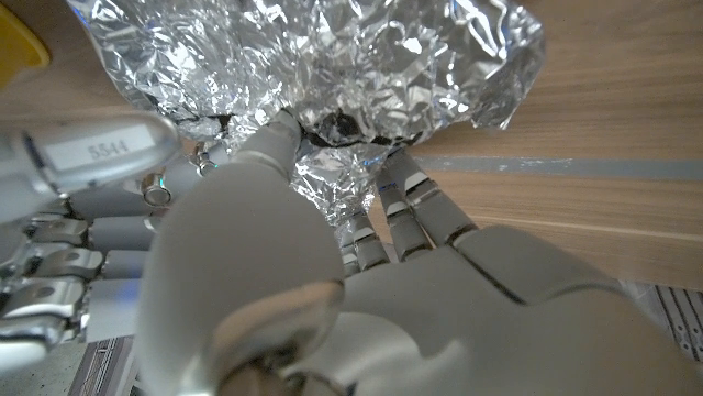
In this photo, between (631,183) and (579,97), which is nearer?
(579,97)

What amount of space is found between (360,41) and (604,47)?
0.09 m

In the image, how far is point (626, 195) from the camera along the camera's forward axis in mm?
151

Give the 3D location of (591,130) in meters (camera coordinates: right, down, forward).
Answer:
(0.117, -0.033, 0.117)

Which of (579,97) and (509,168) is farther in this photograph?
(509,168)

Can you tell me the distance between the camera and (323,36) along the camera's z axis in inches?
3.43

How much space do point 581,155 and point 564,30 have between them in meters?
0.08

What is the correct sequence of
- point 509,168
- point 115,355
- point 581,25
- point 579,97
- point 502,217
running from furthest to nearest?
1. point 115,355
2. point 502,217
3. point 509,168
4. point 579,97
5. point 581,25

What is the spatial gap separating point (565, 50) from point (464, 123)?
46mm

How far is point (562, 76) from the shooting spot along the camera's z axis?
99 mm

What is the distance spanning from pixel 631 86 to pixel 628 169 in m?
0.06

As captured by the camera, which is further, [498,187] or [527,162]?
[498,187]

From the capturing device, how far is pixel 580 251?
23.4 cm

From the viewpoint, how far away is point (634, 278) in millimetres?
263

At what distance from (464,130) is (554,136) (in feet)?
0.14

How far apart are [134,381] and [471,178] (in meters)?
0.81

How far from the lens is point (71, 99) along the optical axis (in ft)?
0.64

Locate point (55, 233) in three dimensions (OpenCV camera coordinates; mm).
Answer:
(-144, 13, 121)

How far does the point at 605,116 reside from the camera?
10.9 centimetres

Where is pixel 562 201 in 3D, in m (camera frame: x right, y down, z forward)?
(0.152, -0.002, 0.171)

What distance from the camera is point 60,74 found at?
17.0cm

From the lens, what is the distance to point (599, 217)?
178 millimetres

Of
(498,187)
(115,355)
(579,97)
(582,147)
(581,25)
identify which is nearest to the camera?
(581,25)
